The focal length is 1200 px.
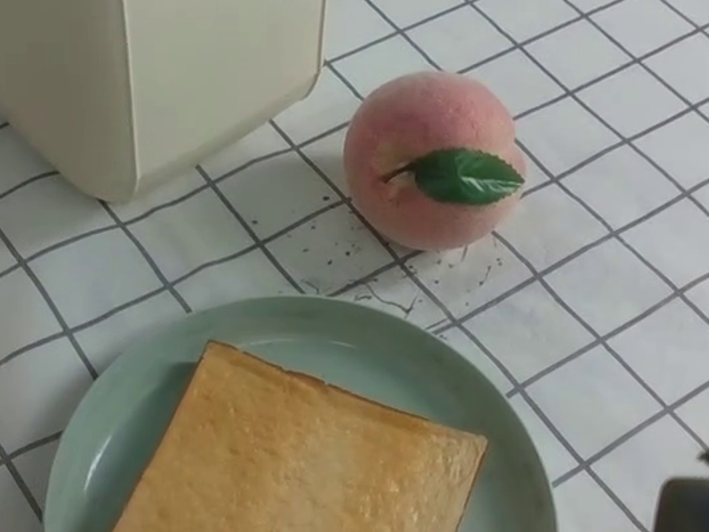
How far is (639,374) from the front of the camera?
53.0 cm

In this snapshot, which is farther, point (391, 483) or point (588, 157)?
point (588, 157)

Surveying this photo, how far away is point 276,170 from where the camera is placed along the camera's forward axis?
1.812ft

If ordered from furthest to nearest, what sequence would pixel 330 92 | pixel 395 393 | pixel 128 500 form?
pixel 330 92
pixel 395 393
pixel 128 500

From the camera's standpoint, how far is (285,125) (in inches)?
22.65

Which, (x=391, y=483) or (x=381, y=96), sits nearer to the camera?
(x=391, y=483)

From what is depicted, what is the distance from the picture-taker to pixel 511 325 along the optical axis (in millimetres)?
534

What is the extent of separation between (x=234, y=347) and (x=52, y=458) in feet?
0.277

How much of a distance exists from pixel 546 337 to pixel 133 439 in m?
0.189

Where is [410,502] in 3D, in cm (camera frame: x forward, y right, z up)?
(41.4, 1.9, -8.1)

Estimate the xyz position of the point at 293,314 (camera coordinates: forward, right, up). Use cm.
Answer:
(48.8, -2.5, -2.0)

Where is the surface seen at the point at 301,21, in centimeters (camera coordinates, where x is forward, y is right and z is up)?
(50.2, -2.2, 10.2)

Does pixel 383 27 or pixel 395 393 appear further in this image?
pixel 383 27

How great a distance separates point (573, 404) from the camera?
0.513m

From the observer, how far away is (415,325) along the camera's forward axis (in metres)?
0.481

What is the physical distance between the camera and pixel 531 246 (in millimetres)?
566

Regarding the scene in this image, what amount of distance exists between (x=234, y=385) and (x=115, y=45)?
131 millimetres

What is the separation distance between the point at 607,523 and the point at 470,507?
6.3 centimetres

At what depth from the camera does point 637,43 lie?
674 millimetres

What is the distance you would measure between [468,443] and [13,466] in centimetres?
16.8

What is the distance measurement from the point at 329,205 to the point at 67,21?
0.528 feet

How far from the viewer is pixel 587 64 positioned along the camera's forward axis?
0.656 m

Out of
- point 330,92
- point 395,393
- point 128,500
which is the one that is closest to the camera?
point 128,500
